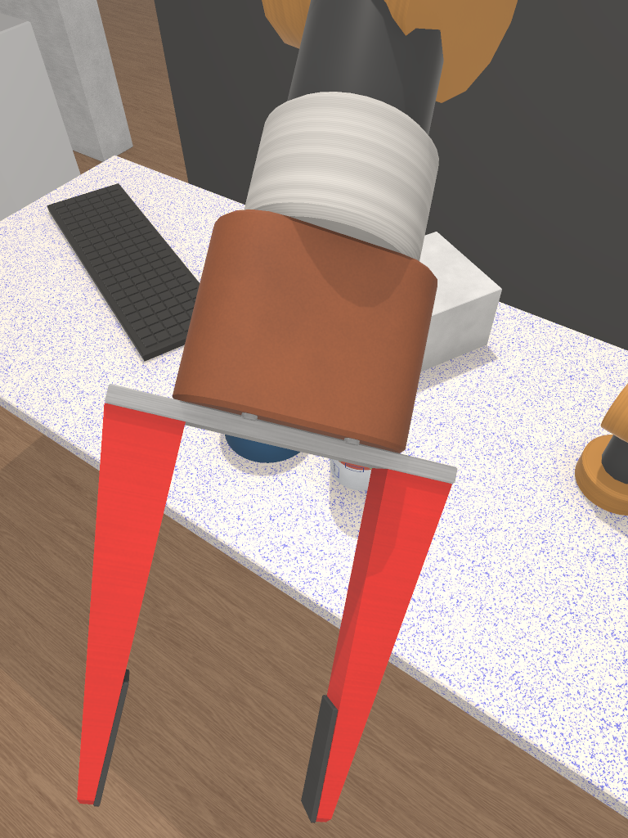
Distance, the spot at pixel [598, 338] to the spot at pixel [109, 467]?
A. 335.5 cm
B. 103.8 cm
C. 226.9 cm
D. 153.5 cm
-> B
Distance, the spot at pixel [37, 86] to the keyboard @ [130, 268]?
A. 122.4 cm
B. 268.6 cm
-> A
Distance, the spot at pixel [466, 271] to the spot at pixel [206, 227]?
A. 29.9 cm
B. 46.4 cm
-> B
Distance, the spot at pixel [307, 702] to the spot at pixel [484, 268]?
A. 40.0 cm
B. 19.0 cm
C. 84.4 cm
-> C
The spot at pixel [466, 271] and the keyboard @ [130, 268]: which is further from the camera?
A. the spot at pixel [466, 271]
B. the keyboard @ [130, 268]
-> B
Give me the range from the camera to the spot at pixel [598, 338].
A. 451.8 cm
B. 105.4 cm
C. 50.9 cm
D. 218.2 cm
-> B
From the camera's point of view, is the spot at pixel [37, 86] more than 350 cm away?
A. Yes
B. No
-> B
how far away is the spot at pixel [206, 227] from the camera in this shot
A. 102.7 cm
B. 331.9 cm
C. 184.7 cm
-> A
